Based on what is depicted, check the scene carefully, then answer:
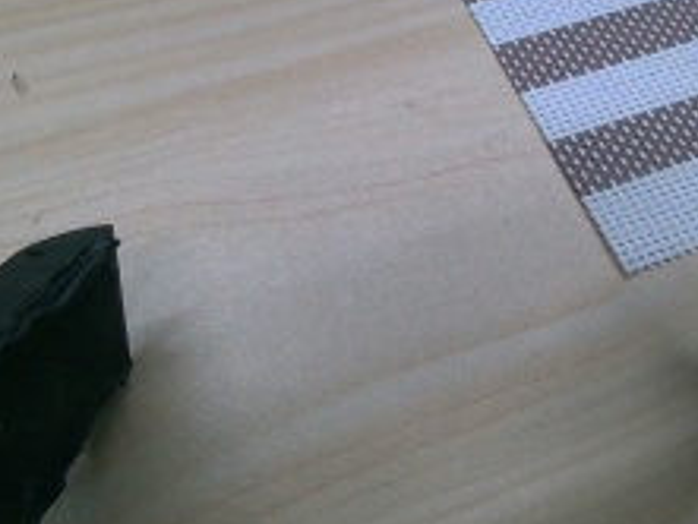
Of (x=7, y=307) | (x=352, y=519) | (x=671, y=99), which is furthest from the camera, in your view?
(x=671, y=99)

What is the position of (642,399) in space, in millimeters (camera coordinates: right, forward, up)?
(42, 98, -20)

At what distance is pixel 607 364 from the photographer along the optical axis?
0.101m

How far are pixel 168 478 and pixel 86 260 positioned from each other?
33mm

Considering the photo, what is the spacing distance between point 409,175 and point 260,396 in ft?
0.142

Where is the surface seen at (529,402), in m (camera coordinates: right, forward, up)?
(0.026, 0.098, -0.020)

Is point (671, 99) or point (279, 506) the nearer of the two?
point (279, 506)

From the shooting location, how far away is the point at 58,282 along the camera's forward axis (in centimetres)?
7.6

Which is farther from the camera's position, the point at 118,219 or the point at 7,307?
the point at 118,219

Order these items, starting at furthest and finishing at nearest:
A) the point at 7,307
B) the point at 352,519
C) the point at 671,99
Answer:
the point at 671,99, the point at 352,519, the point at 7,307

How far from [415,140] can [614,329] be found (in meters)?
0.045

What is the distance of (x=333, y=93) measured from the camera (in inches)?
4.79

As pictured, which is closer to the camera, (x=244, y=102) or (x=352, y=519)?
(x=352, y=519)

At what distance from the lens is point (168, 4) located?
131mm

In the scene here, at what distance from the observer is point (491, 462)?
95 mm

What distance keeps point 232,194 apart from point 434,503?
57mm

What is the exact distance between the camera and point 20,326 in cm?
6.8

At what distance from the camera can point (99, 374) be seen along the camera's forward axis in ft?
0.273

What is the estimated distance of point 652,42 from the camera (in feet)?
0.411

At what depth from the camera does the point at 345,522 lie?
0.303ft

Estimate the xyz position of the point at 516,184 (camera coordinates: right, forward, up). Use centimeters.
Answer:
(2.8, 11.3, 1.3)

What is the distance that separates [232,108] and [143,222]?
0.026 m

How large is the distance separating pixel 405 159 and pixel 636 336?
46mm
